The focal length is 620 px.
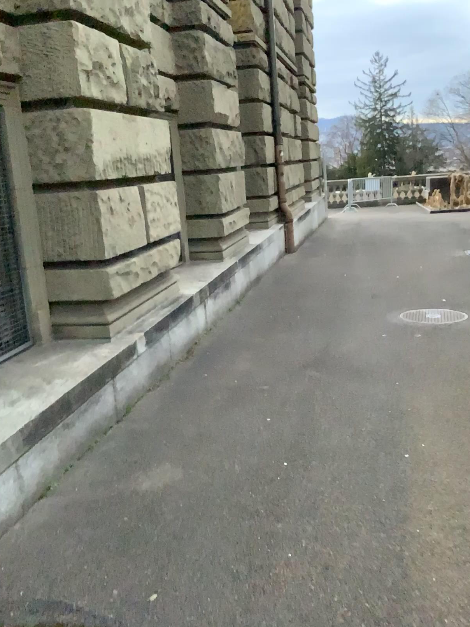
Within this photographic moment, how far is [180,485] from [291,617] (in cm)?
104

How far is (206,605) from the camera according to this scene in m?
2.23

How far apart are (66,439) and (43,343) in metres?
1.05

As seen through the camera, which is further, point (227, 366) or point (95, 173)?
point (227, 366)

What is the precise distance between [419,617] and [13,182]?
3.29m

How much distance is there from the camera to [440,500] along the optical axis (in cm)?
283

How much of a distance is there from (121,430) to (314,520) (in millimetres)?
1456

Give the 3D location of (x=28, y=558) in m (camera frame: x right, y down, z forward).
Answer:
(-0.83, 0.98, 2.56)

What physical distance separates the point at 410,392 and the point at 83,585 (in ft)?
8.46

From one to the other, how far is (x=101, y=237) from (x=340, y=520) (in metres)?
2.42

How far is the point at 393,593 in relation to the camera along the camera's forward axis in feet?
7.37

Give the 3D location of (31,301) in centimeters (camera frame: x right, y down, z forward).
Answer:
(-133, -8, 411)

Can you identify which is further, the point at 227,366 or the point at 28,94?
the point at 227,366

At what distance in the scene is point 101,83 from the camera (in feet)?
13.6

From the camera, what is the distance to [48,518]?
284cm

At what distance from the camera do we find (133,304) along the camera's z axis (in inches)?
190

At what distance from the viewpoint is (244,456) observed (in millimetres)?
3364

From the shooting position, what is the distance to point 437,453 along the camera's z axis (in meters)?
3.28

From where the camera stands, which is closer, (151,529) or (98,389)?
(151,529)

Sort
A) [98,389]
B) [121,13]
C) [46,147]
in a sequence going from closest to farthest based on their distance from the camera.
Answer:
[98,389]
[46,147]
[121,13]

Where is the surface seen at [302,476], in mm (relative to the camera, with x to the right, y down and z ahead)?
(338, 812, 3122)

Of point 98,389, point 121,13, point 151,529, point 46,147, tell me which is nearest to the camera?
point 151,529

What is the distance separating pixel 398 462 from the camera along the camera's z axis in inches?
127
